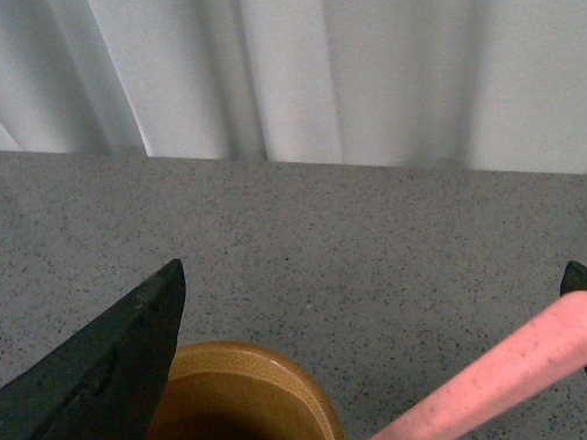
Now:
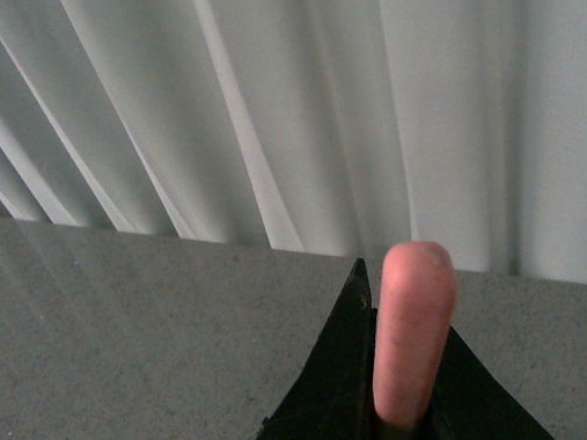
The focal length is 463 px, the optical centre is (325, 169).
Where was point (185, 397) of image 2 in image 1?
out of view
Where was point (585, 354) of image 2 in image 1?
[285, 229]
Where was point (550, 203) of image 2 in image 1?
[265, 74]
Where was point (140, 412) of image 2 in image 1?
out of view
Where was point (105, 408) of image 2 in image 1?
out of view
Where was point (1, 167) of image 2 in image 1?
out of view
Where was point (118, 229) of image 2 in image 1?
out of view
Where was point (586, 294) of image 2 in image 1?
[306, 175]
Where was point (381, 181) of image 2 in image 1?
[104, 63]
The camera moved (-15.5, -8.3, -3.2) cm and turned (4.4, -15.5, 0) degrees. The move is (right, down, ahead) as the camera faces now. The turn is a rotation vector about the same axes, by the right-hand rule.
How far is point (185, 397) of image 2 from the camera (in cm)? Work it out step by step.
In image 1: out of view, so can't triangulate
Depth by eye ≈ 44.6 cm
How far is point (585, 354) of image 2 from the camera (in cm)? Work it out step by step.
In image 1: (285, 229)
Lens distortion: small
With the camera's turn undone = (285, 229) rotated by (-4.4, 15.5, 0) degrees = (412, 267)
Shift in x = 412 - 585 = -173 px
Pixels from centre = 412 - 325 = 87 px
Depth = (focal length * move right - pixels from centre * move ahead) / shift = (463 * (-15.5) - 87 * (-3.2)) / (-173) = (-7176.5 - (-278.4)) / (-173) = -6898.1 / (-173) = 39.9 cm
